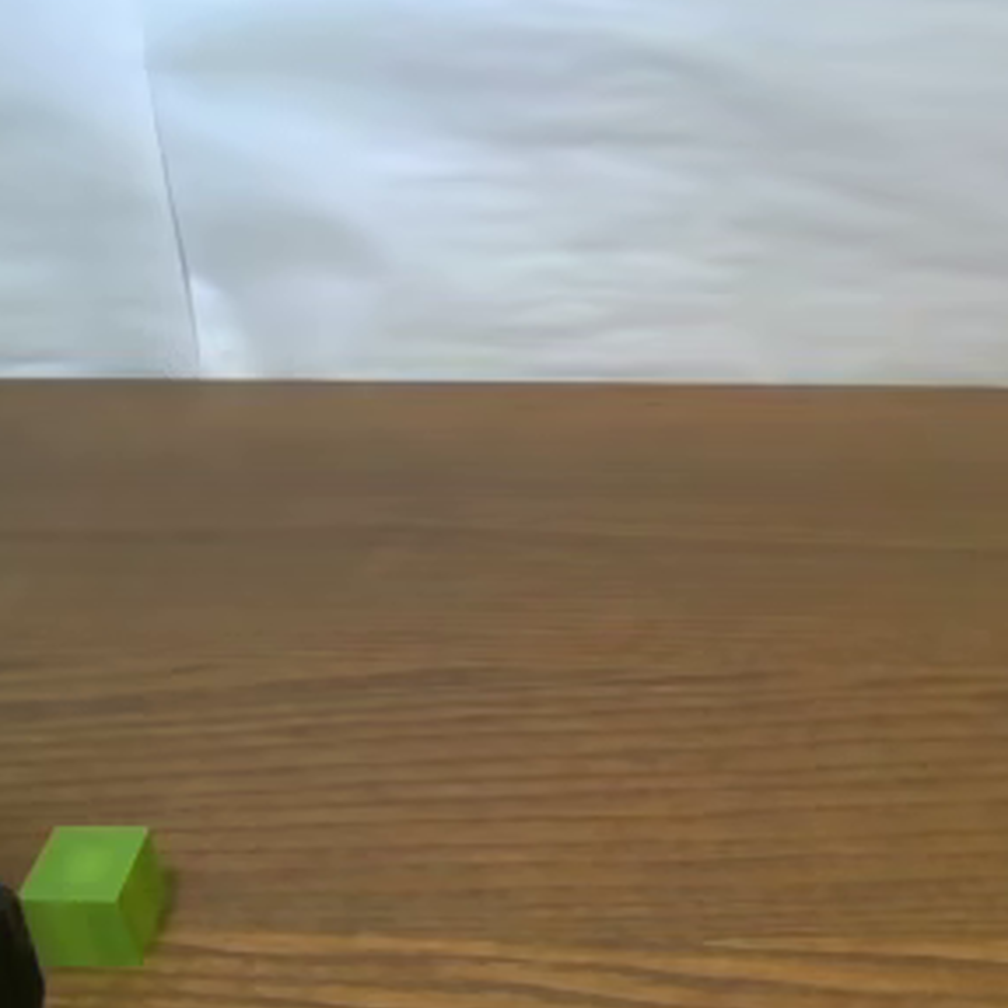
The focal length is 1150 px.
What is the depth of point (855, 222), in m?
0.59
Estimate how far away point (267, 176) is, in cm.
57.9
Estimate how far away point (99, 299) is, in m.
0.62
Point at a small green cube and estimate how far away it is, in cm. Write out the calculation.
Pixel: (89, 890)
Edges: (90, 826), (95, 962)
Size in the image = √((95 - 90)² + (962 - 826)²) = 136 px
True size ≈ 3.5 cm
Depth = focal length · true size / size in the image = 1150 · 3.5 / 136 = 29.6 cm
